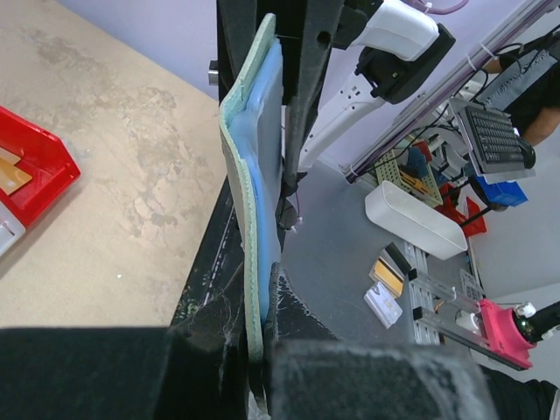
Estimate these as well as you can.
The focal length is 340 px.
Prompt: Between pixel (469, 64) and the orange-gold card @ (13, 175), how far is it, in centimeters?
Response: About 88.0 centimeters.

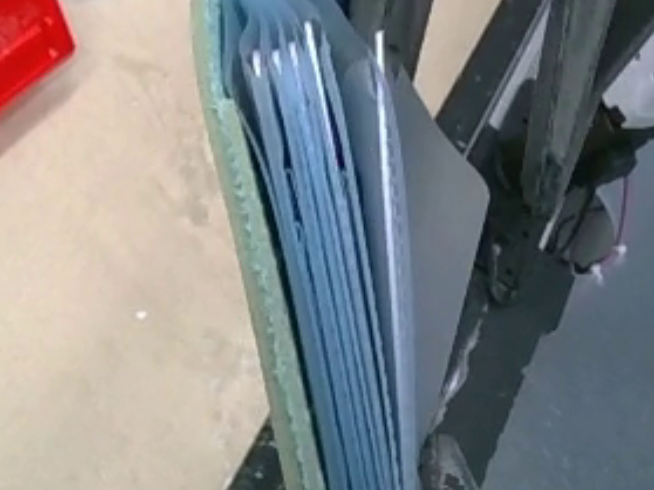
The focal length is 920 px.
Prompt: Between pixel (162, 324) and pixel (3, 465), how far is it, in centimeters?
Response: About 12.0 centimeters.

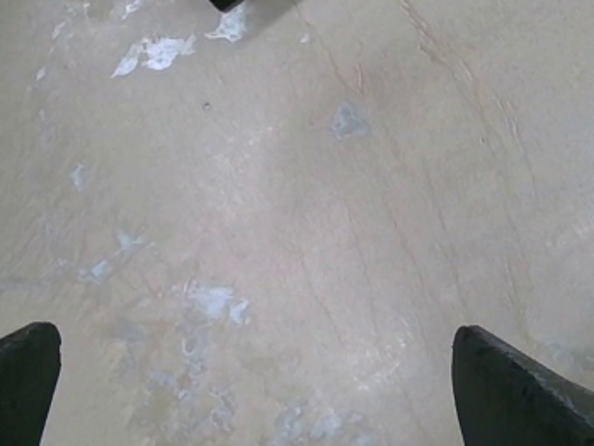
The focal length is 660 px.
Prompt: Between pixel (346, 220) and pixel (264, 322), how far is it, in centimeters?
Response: About 6.6 centimeters.

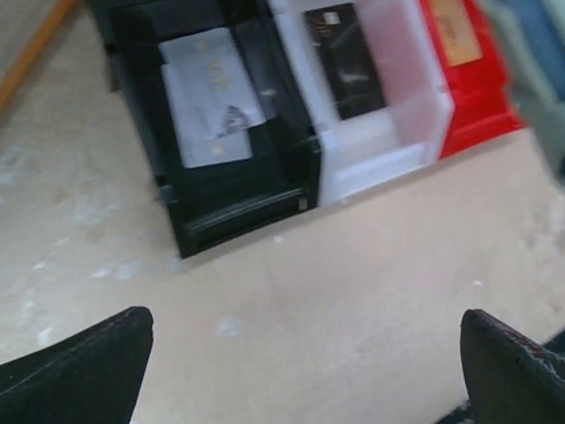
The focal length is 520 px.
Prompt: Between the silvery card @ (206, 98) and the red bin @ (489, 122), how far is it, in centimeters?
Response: About 25.5 centimeters.

